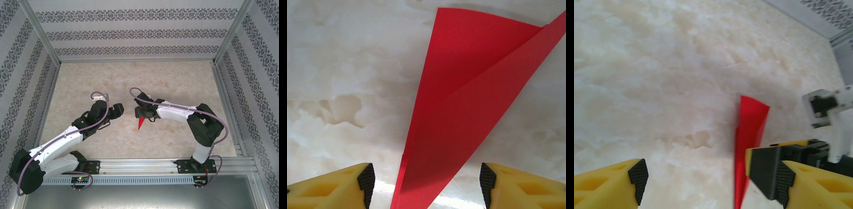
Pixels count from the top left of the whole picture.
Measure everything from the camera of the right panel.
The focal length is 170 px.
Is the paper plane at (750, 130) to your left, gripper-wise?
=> No.
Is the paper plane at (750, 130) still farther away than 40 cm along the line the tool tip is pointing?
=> No.
